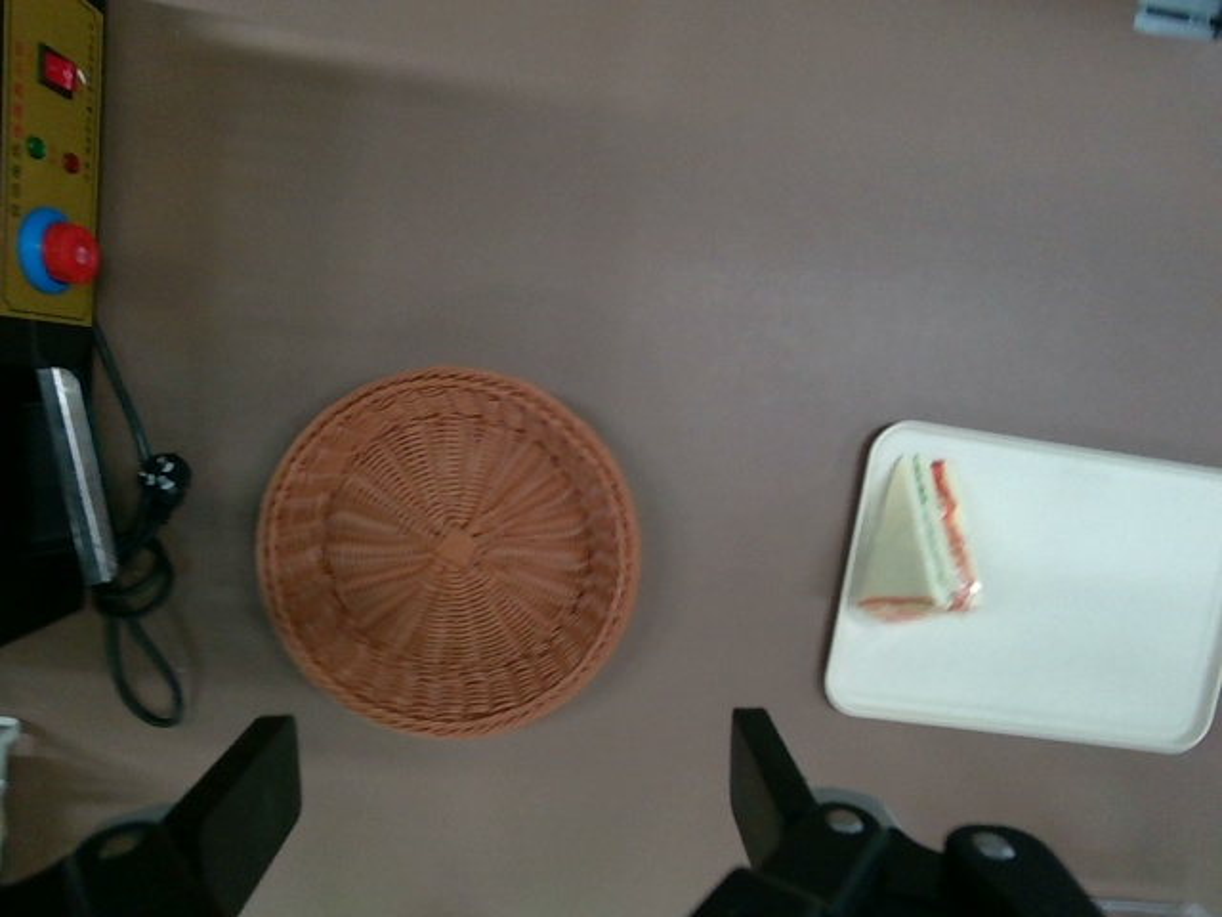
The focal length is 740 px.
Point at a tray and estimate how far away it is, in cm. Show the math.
Location: (1093, 640)
Edge pixels: (1014, 732), (1060, 446)
Span in the image = √((1060 - 1014)² + (732 - 446)²) = 290 px
Physical span ≈ 26.7 cm
Distance from the camera = focal length × physical span / span in the image = 740 × 26.7 / 290 = 68.1 cm
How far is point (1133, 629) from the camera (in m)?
0.677
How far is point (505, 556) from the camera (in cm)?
62.1
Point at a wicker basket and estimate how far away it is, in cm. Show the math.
Location: (451, 535)
Edge pixels: (258, 553), (638, 553)
Span in the image = 638 - 258 = 380 px
Physical span ≈ 29.2 cm
Distance from the camera = focal length × physical span / span in the image = 740 × 29.2 / 380 = 56.9 cm
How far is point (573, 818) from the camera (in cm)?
66.6
